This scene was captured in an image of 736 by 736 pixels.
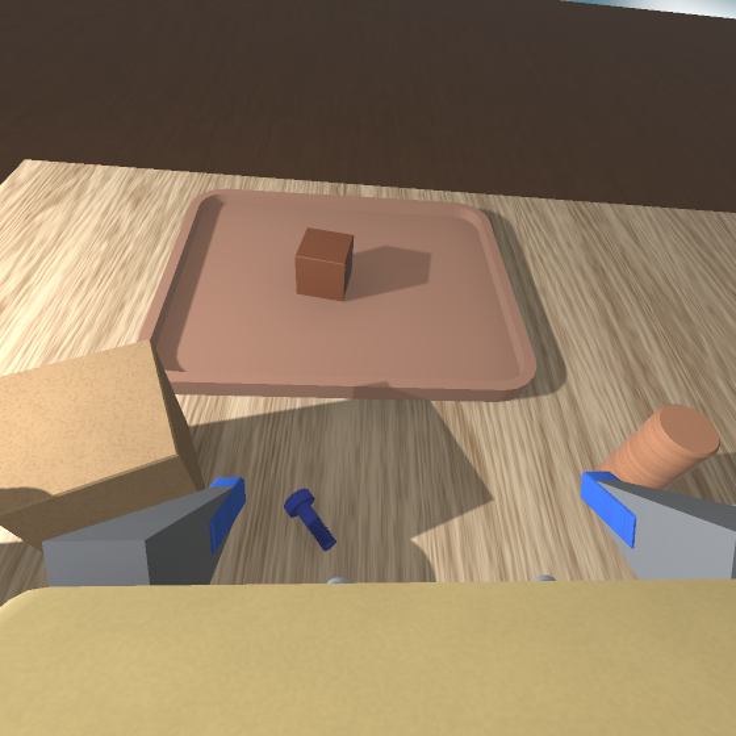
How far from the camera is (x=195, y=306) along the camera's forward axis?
0.320m

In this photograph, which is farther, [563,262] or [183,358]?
[563,262]

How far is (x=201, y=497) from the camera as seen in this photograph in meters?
0.116

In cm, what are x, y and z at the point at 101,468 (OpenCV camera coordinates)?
(-9.7, 3.7, 16.5)

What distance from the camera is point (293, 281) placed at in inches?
13.58

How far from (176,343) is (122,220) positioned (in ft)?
0.514

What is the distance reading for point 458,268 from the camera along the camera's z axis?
37.1 cm

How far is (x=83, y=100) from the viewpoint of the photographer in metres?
1.892

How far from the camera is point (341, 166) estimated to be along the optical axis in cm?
172.9

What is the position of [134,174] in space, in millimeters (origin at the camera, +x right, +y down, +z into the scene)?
(-218, -181, 425)

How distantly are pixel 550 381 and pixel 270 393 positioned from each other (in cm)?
18.6

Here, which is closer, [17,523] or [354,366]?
[17,523]

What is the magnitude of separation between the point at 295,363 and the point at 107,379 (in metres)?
0.123

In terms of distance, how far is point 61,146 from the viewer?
1653 millimetres

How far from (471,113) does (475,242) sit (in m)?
2.081

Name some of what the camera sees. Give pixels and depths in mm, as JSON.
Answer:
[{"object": "tray", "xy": [384, 321], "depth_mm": 327}, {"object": "box", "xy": [91, 443], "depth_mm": 171}, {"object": "bolt", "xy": [309, 517], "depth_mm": 225}, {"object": "cylinder", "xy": [664, 448], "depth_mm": 208}, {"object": "block", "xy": [323, 264], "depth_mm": 311}]

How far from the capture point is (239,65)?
7.443ft

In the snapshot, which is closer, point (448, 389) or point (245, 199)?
point (448, 389)
